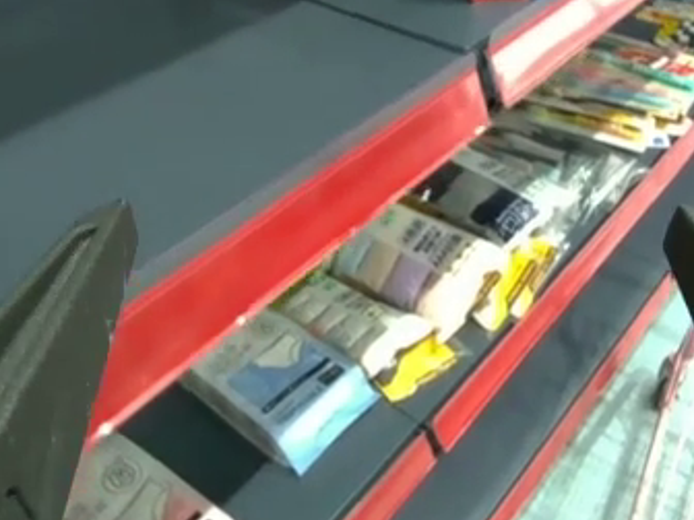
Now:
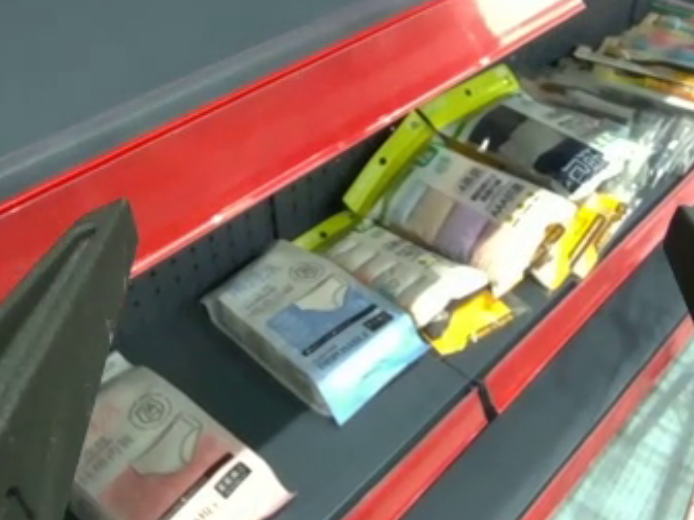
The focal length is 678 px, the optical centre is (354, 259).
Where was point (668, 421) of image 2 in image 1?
[613, 431]
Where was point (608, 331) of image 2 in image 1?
[555, 349]
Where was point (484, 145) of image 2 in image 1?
[425, 196]
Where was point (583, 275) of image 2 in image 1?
[520, 314]
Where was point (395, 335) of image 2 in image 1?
[347, 386]
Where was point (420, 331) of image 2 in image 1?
[371, 380]
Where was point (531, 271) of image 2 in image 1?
[473, 314]
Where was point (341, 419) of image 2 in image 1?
[300, 470]
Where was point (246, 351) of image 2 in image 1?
[210, 407]
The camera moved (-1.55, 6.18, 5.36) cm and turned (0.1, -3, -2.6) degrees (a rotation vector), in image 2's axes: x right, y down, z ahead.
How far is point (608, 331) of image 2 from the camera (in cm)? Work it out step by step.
In image 1: (555, 349)
Lens distortion: small
Without the rotation = (555, 349) rotated by (-0.1, 3, 2.6) degrees = (590, 362)
Parallax in y = 362 − 331 = 31 px
Pixels from centre = 362 − 259 = 103 px
Depth = (focal length × move down − pixels from centre × move ahead) ÷ parallax = (678 × 6.18 − 103 × 5.36) ÷ 31 = (4190.04 − 552.08) ÷ 31 = 3637.96 ÷ 31 = 117.4 cm
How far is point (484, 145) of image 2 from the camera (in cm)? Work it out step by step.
In image 1: (425, 196)
Lens distortion: small
Without the rotation = (425, 196) rotated by (-0.1, 3, 2.6) degrees = (464, 201)
Parallax in y = 201 − 145 = 56 px
Pixels from centre = 201 − 259 = -58 px
Depth = (focal length × move down − pixels from centre × move ahead) ÷ parallax = (678 × 6.18 − (-58) × 5.36) ÷ 56 = (4190.04 − (-310.88)) ÷ 56 = 4500.92 ÷ 56 = 80.4 cm
